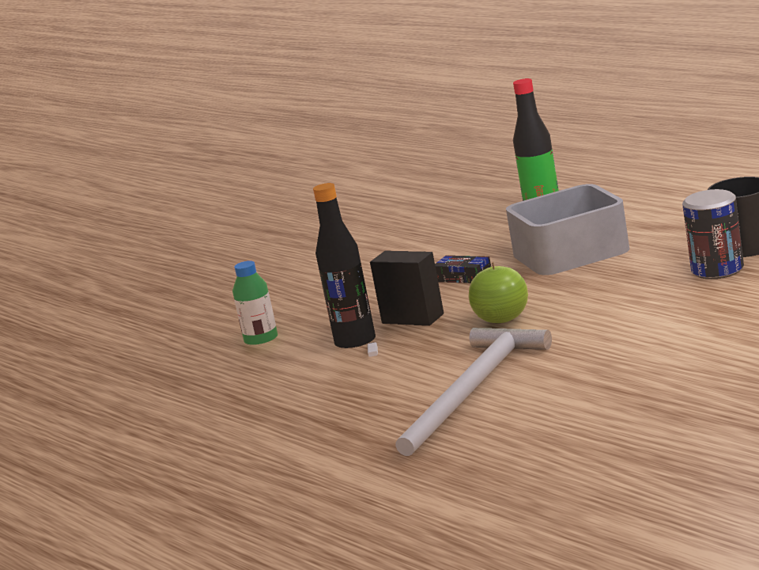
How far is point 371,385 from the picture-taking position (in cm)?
228.4

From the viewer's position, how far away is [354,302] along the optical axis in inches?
94.53

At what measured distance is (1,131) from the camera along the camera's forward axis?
4124mm

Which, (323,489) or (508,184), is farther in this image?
(508,184)

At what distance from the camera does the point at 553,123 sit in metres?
3.298

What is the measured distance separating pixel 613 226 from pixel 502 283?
272 mm

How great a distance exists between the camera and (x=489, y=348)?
2.262 metres

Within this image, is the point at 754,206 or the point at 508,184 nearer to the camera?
the point at 754,206

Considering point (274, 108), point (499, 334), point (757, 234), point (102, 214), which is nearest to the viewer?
point (499, 334)

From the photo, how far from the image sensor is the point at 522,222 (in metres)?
2.561

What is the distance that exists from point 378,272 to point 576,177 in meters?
0.632

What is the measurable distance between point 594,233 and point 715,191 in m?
0.209

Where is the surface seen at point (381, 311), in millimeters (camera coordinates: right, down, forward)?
(3, 38, 2479)

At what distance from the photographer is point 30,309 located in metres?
2.838

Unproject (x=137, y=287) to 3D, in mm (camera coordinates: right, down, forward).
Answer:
(-401, 5, 2843)

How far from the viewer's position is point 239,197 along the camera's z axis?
10.583ft

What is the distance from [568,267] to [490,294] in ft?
0.751
